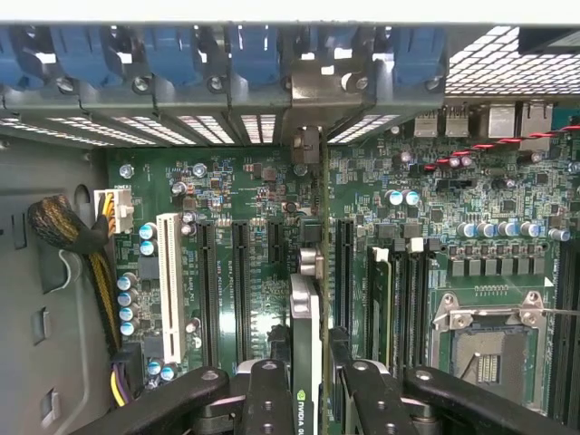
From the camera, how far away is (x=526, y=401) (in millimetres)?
233

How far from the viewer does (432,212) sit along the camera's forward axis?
0.22 metres

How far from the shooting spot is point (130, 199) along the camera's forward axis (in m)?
0.20

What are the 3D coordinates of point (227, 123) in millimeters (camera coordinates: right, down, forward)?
(-23, -36, 130)

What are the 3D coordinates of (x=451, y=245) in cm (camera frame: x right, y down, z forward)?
(10.1, 1.4, 22.0)

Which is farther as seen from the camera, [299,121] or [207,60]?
[299,121]

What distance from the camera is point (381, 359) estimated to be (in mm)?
221

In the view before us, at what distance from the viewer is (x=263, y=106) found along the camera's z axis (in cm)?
10.2

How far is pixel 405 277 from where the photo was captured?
0.715 feet

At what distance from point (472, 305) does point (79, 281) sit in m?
0.23

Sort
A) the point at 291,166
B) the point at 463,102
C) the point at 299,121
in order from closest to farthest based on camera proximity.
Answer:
the point at 299,121 → the point at 463,102 → the point at 291,166

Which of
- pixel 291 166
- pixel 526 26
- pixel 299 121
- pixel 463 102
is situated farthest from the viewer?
pixel 291 166

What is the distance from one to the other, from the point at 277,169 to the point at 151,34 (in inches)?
5.22

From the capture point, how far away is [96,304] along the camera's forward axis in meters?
0.20

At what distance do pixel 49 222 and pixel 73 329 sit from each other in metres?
0.07

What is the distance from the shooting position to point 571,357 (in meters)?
0.23

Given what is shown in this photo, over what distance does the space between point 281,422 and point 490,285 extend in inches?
7.68

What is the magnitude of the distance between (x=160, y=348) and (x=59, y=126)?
14.1 centimetres

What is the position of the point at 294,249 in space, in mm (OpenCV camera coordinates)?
(3, 17, 215)

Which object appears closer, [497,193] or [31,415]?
[31,415]

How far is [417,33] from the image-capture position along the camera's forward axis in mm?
83

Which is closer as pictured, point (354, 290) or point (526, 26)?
point (526, 26)

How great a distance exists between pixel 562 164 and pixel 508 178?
0.146ft
